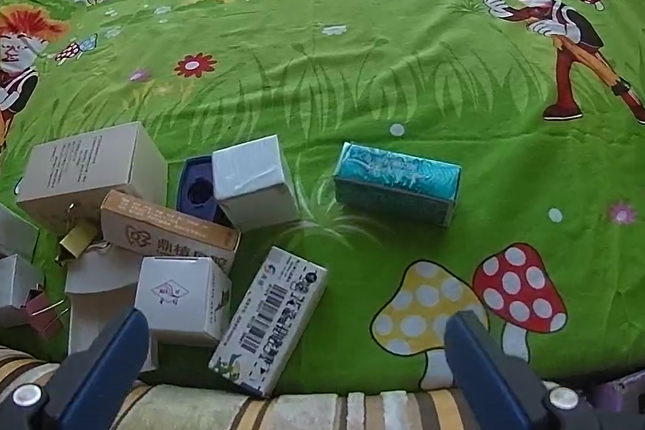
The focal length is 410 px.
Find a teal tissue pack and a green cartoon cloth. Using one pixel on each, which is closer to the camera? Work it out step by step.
Teal tissue pack: pixel (392, 183), depth ≈ 21.8 cm
Green cartoon cloth: pixel (511, 30), depth ≈ 30.8 cm
Depths: 21.8 < 30.8
Answer: teal tissue pack
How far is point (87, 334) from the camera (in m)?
0.227
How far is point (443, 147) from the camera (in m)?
0.261
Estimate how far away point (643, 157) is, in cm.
22.7
